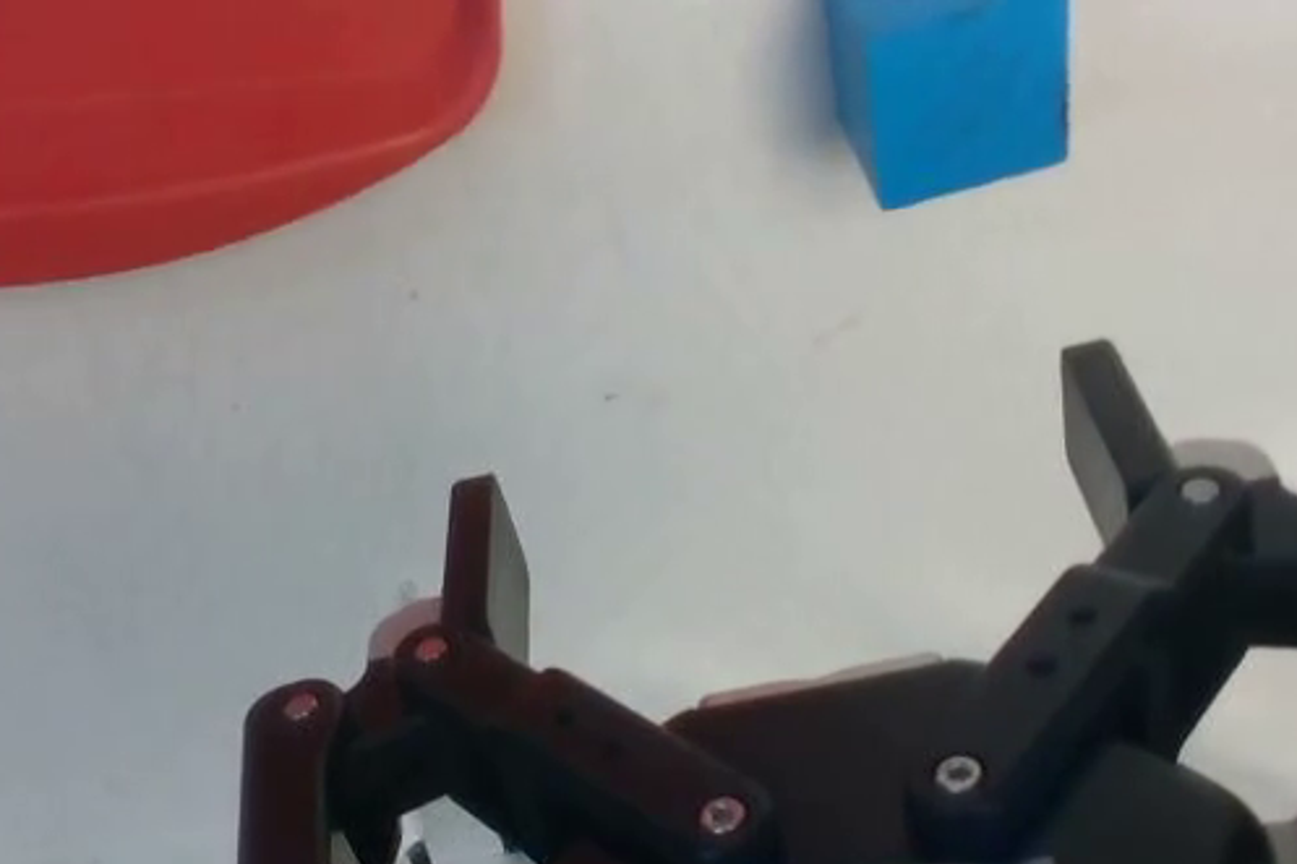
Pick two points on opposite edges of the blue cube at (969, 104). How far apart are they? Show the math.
Actual size ≈ 6.3 cm
Edges: (833, 104), (1068, 104)
Apparent size = 1068 - 833 = 235 px
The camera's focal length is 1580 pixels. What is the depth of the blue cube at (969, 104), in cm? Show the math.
Depth = focal length · actual size / apparent size = 1580 · 6.3 / 235 = 42.4 cm
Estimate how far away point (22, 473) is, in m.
0.503
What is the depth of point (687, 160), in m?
0.448
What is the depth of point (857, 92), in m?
0.402
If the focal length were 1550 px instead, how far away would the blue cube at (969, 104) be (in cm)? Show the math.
Depth = focal length · actual size / apparent size = 1550 · 6.3 / 235 = 41.6 cm
